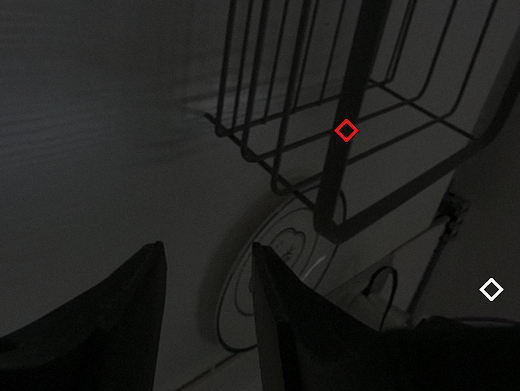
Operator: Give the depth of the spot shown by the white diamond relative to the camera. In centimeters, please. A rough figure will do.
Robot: Approx. 101 cm.
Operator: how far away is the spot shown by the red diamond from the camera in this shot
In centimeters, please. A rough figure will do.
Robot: Approx. 19 cm.
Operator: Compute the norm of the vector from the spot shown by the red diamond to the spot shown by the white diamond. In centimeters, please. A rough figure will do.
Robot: Approx. 95 cm.
